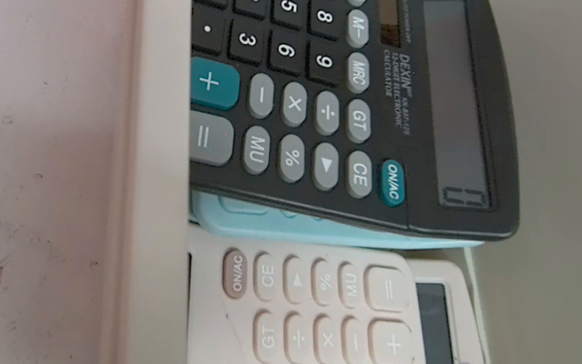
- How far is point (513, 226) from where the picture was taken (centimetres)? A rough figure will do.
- ~24 centimetres.
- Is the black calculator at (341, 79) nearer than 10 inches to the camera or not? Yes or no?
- Yes.
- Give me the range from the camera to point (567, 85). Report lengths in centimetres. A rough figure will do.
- ~27 centimetres.
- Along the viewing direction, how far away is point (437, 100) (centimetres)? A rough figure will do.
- ~24 centimetres.
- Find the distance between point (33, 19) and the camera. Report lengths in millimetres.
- ~229 millimetres.
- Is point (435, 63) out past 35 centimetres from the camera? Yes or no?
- No.
